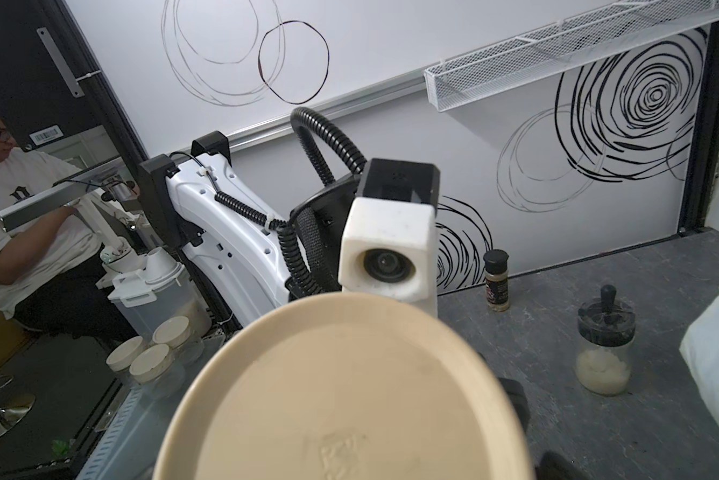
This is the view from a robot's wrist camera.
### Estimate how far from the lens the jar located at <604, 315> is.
45.3 cm.

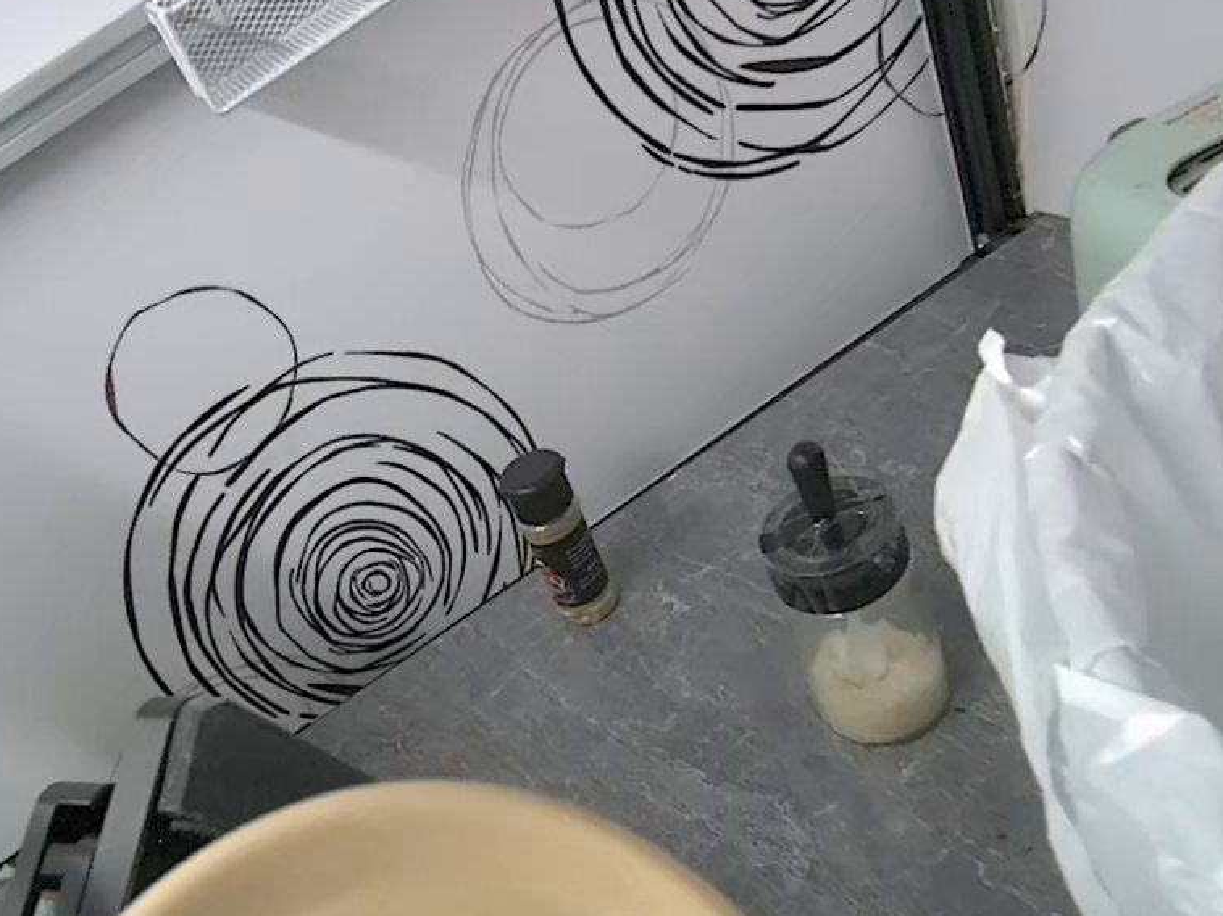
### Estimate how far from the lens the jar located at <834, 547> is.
47.1 cm.

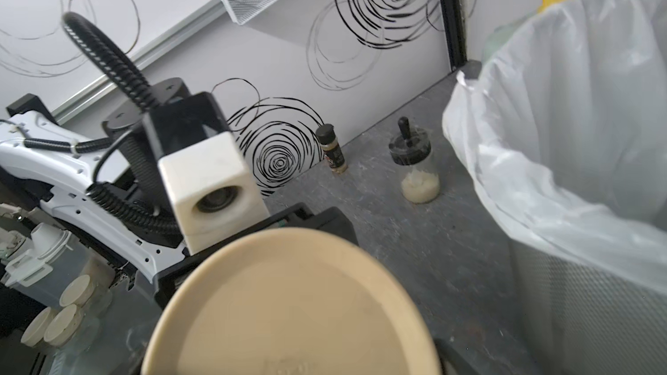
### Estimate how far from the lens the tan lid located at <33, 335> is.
67.3 cm.

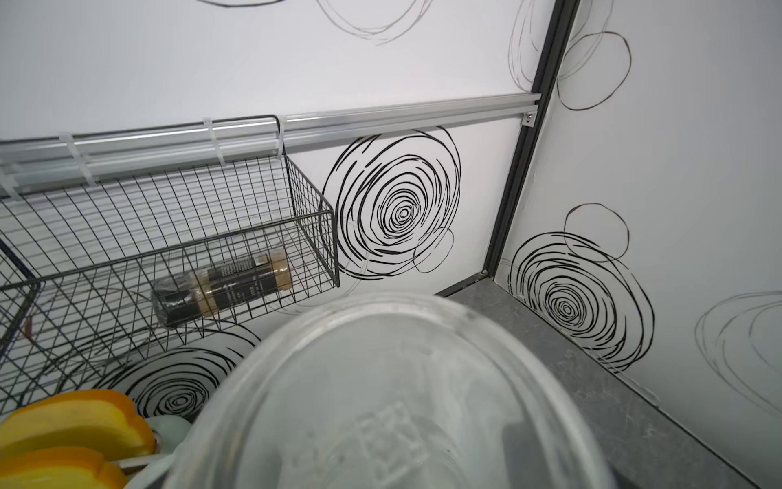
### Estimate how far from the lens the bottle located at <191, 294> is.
22.5 cm.

